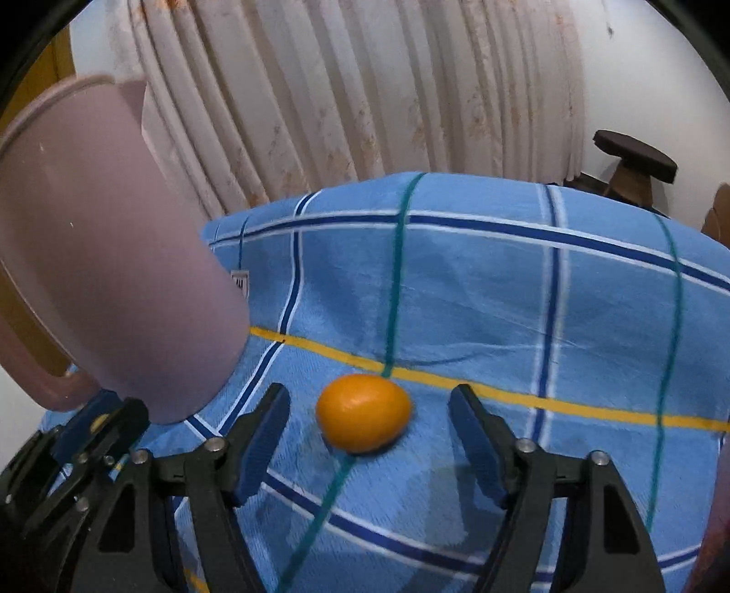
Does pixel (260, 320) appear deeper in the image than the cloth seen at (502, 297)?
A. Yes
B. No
A
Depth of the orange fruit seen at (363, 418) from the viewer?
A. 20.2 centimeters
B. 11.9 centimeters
B
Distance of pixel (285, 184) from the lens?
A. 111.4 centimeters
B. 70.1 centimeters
B
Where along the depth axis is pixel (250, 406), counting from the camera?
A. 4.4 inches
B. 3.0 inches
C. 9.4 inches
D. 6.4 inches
D
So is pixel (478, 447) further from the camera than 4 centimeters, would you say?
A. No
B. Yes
B
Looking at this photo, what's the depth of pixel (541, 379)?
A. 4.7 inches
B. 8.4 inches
A
